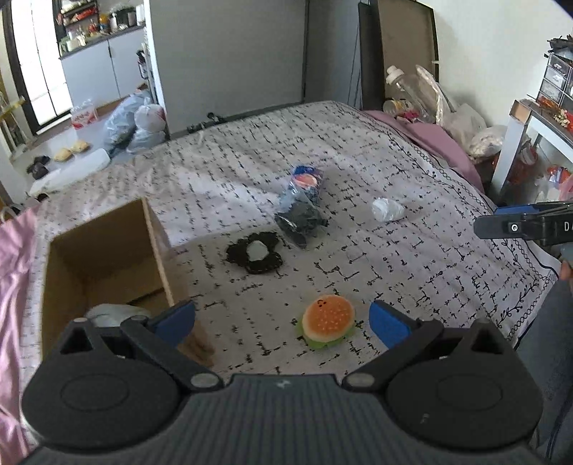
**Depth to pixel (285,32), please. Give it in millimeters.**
Somewhere near 1253 millimeters.

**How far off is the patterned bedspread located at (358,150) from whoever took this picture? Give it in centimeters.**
I'd say 53.0 centimeters.

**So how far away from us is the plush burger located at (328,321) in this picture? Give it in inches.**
Depth: 10.5 inches.

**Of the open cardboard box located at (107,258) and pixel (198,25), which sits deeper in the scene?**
I think pixel (198,25).

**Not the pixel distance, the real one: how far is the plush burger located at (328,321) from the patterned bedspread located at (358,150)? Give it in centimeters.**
Roughly 39.7 centimeters in a straight line.

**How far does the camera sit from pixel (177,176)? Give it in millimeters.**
Depth: 487 millimeters.

